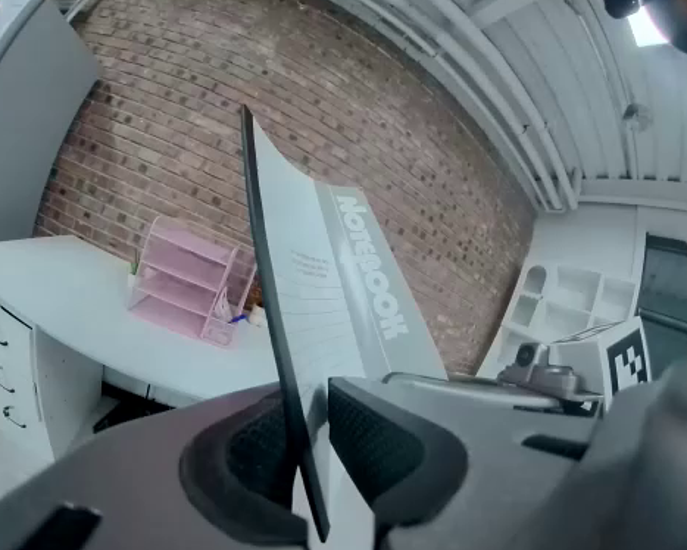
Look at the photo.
Depth of the spot at (478, 347) from the viewer? I need it in millimeters.

Around 1910 mm.

How far into the scene is the spot at (247, 74), counting from the camera? I need it in millimeters.

Around 728 mm.

Relative to the camera, is the spot at (364, 152) farther off than the spot at (156, 183)? (Y/N)

Y.

Can you tell me whether the spot at (419, 187) or the spot at (343, 303) is closer to the camera?

The spot at (343, 303).

Along the viewing direction, how far away is the spot at (247, 238)? I need it in millimeters.

Around 904 mm.

Please determine how far apart the spot at (343, 303) and the spot at (247, 238) are. I need it in millimeters.

Around 889 mm.

Kindly provide the distance between the spot at (364, 152) and the spot at (478, 347). I need it in millimeters.

Around 1940 mm.

